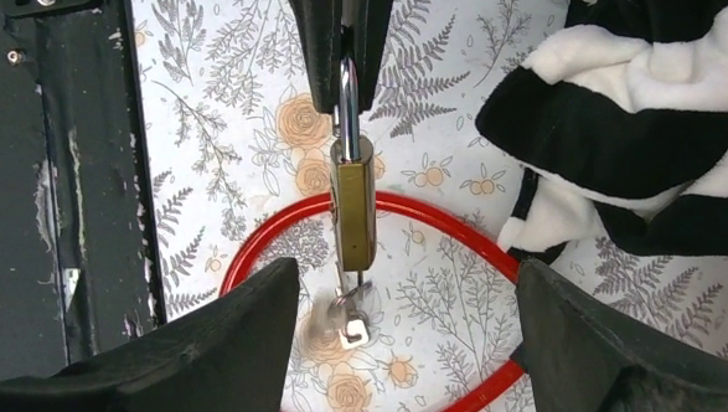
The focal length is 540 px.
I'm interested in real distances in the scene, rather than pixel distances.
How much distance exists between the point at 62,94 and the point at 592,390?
420 millimetres

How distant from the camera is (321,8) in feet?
0.411

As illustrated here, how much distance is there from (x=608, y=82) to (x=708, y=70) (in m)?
0.056

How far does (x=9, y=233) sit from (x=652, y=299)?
44.2 cm

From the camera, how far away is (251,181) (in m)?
0.380

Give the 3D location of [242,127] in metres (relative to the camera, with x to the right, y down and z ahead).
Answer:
(-0.084, -0.055, 0.385)

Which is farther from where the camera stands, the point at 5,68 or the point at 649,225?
the point at 5,68

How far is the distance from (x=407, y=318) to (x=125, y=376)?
0.297 m

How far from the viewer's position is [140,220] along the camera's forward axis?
0.386m

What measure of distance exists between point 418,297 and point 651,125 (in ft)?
0.585

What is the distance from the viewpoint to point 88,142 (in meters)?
0.396

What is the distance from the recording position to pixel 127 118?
39.4cm

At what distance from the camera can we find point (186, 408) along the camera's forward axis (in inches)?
3.08

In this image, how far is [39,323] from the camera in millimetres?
382

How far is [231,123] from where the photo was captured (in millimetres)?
386

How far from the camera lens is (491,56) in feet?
1.215

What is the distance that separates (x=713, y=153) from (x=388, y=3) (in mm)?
231

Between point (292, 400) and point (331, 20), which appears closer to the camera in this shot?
point (331, 20)

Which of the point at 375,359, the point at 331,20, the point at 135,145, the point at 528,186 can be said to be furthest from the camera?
the point at 135,145

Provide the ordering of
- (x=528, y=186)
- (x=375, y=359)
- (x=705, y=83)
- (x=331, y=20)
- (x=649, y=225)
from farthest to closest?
(x=375, y=359) > (x=528, y=186) > (x=649, y=225) > (x=705, y=83) > (x=331, y=20)

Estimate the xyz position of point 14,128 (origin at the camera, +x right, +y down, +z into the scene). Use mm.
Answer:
(-246, -55, 399)

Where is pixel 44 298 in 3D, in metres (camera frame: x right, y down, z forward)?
(-0.217, 0.063, 0.383)

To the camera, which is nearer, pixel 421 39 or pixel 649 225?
pixel 649 225
